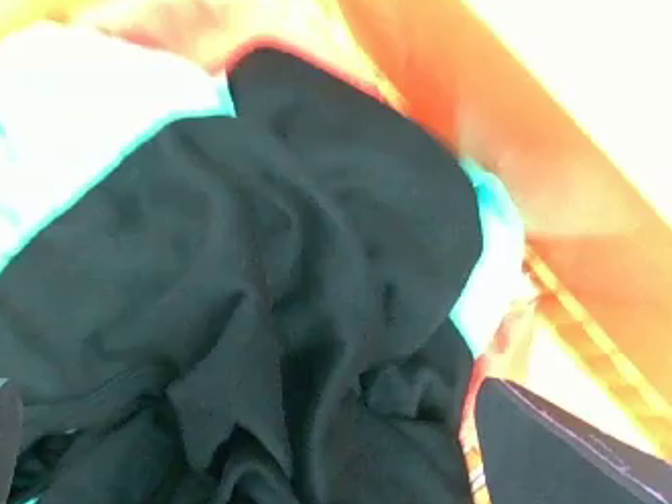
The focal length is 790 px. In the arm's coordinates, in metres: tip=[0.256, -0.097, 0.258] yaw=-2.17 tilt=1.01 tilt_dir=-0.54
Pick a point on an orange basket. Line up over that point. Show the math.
Orange basket: at (656, 358)
Where the gripper would land: (281, 403)
Offset right in the image ≈ 0.137 m
Offset up in the image ≈ 0.015 m
Image right, in the arm's axes = (cos(yaw), sin(yaw)) = (cos(-2.17), sin(-2.17)) = (-0.564, -0.826)
Image up, in the arm's axes = (-sin(yaw), cos(yaw)) = (0.826, -0.564)
Move = offset right · image right + offset up · image up = 0.137 · (-0.564, -0.826) + 0.015 · (0.826, -0.564) = (-0.065, -0.122) m
New position = tip + move = (0.256, -0.097) + (-0.065, -0.122) = (0.191, -0.219) m
Distance to move = √((-0.065)² + (-0.122)²) = 0.138 m
Already lined up (within 0.02 m)? 0.138 ≥ 0.02, so no
